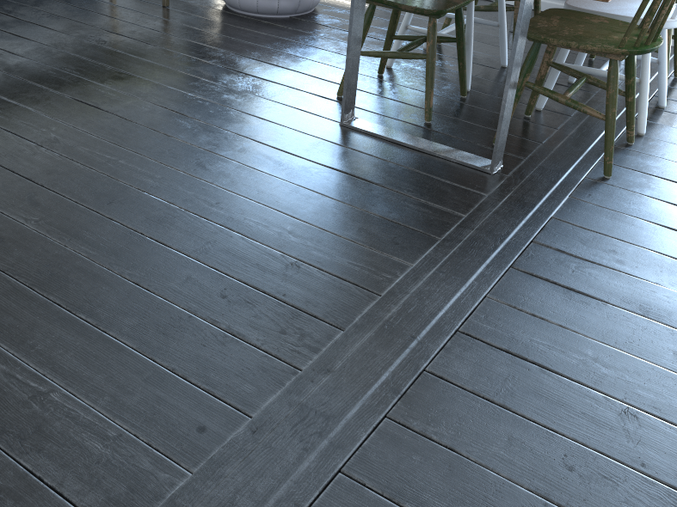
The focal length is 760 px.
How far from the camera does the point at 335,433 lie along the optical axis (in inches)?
60.7

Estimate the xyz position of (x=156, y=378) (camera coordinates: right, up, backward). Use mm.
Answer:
(-383, -262, -1623)

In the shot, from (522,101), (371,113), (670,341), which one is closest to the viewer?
(670,341)

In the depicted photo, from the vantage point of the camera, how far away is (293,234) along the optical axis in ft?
7.05

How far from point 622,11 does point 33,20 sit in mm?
2738

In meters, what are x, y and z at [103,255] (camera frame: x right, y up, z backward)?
(-0.62, -0.01, -1.98)

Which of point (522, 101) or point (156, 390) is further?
point (522, 101)

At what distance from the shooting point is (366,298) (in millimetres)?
1924

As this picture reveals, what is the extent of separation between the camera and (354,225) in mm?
2217

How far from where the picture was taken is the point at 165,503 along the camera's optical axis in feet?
4.49

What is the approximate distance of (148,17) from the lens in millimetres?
3822

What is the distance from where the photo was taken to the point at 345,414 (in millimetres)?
1580

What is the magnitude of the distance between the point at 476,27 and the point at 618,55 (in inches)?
69.1

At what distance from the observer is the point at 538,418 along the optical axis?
163cm

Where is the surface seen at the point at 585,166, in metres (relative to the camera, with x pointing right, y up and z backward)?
(0.86, 0.31, -2.68)

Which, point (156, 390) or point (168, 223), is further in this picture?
point (168, 223)

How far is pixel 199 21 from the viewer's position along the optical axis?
12.6 feet

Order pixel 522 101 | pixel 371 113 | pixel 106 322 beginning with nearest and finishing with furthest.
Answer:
pixel 106 322 → pixel 371 113 → pixel 522 101

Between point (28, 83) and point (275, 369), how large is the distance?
191cm

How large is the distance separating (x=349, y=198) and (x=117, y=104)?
3.50ft

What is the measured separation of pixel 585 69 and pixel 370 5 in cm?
89

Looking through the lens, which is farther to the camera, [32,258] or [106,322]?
[32,258]

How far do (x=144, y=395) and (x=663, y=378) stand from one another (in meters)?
1.14
